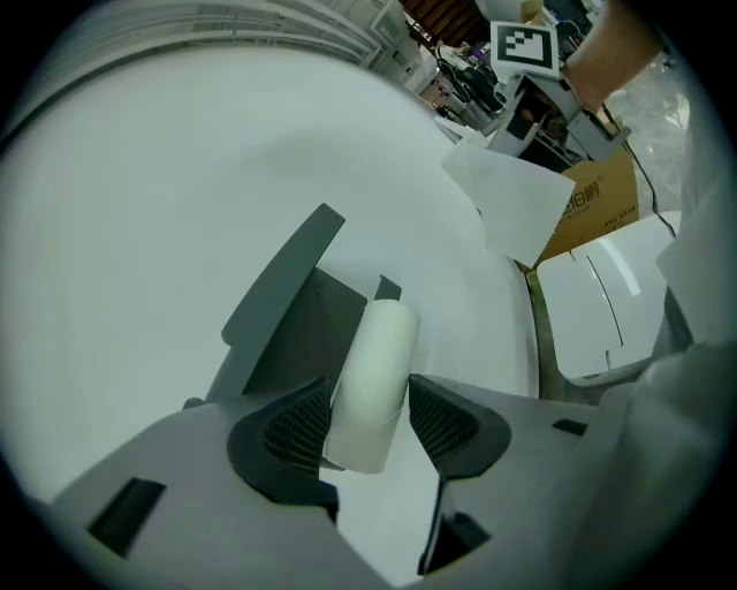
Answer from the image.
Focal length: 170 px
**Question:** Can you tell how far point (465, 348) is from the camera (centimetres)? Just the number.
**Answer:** 31.7

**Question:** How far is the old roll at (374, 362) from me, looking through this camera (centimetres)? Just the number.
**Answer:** 9.5

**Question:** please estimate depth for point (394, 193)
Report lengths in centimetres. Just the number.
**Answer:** 34.1

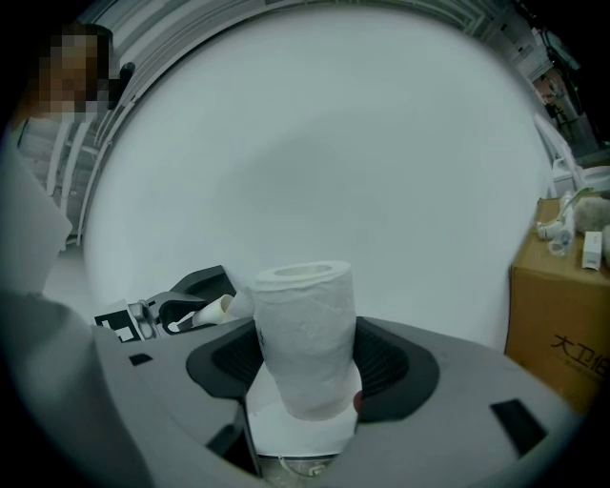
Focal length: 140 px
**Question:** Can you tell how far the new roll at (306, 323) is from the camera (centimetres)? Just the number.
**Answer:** 7.8

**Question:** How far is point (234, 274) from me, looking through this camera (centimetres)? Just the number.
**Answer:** 30.0

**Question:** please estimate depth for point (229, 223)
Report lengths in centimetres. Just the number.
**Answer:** 29.5

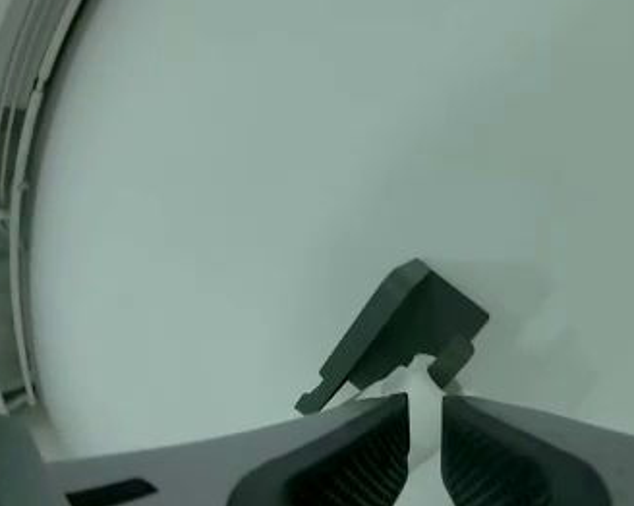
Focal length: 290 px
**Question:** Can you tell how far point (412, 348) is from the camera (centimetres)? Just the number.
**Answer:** 28.9

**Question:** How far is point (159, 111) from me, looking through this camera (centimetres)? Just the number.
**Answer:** 51.8

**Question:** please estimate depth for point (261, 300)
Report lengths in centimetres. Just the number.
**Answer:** 41.1

